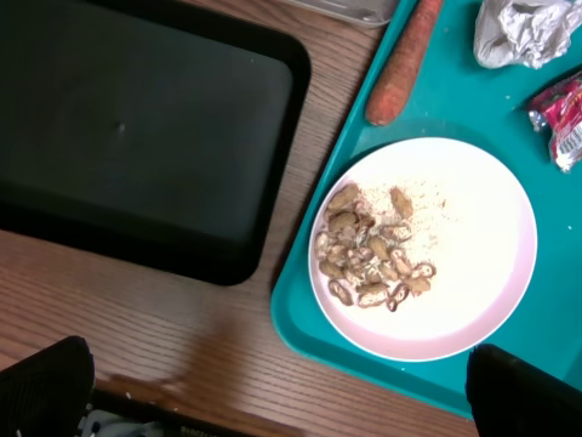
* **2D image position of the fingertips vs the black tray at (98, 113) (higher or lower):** Lower.
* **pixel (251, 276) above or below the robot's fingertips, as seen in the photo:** Above.
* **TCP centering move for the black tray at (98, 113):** Left by 14.2 cm; up by 1.2 cm.
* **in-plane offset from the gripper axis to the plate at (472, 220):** Right by 15.9 cm; down by 7.2 cm.
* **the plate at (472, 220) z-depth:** 32.6 cm.
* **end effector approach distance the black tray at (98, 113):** 24.0 cm.
